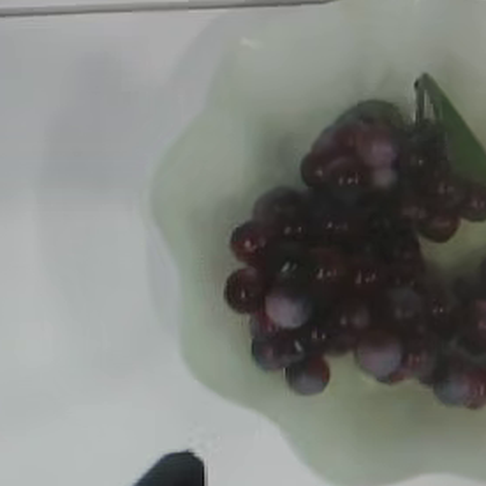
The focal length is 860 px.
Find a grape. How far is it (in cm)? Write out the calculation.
Pixel: (245, 289)
Endpoints: (244, 268), (244, 312)
Apparent span = 312 - 268 = 44 px
Real span: about 1.7 cm
Distance from the camera = focal length * real span / apparent span = 860 * 1.7 / 44 = 33.2 cm
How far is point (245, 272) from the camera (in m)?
0.334
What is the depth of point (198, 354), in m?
0.397
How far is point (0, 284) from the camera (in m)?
0.394
